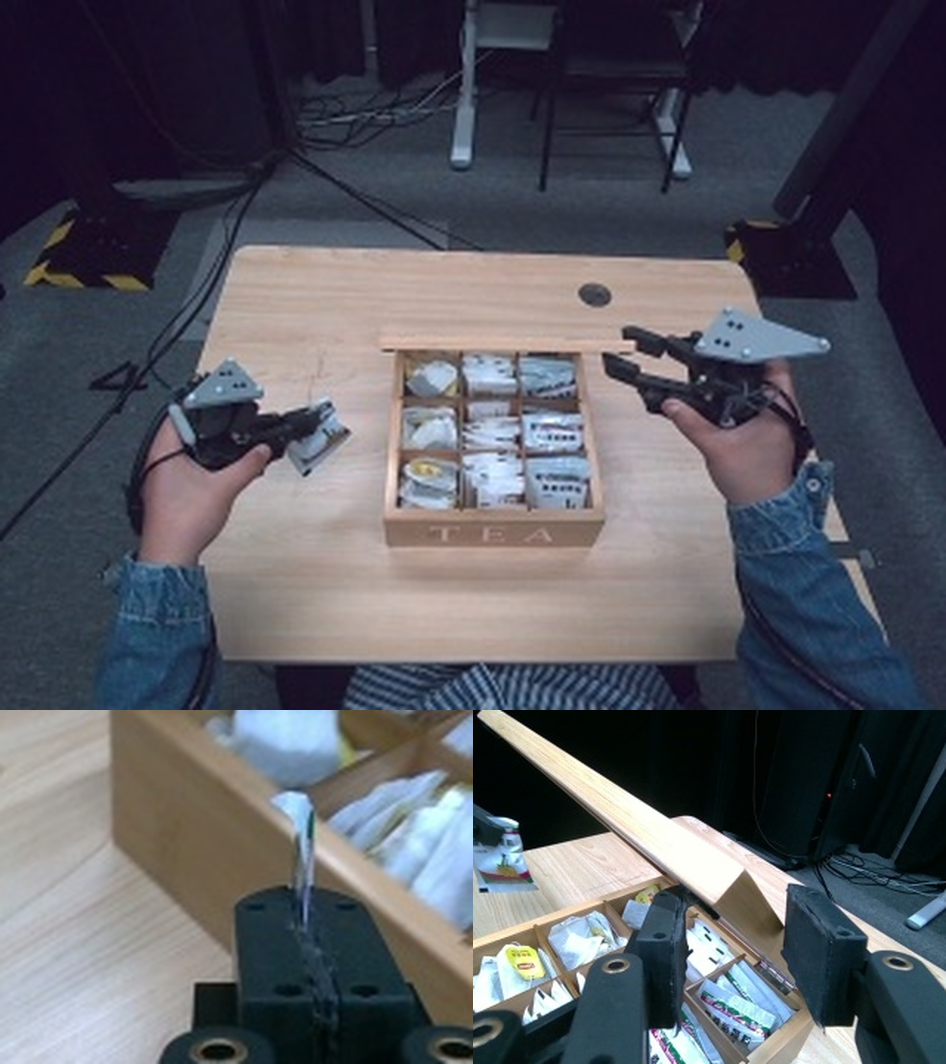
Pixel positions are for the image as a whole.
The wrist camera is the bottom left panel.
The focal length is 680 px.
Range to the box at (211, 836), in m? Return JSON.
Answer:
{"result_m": 0.238}
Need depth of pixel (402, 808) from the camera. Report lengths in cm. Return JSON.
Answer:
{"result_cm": 22.6}
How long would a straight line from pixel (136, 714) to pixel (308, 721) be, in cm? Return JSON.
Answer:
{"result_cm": 6.5}
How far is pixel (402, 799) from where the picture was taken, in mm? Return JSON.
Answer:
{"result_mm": 227}
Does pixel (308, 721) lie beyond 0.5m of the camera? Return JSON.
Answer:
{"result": false}
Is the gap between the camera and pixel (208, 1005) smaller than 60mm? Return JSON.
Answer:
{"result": false}
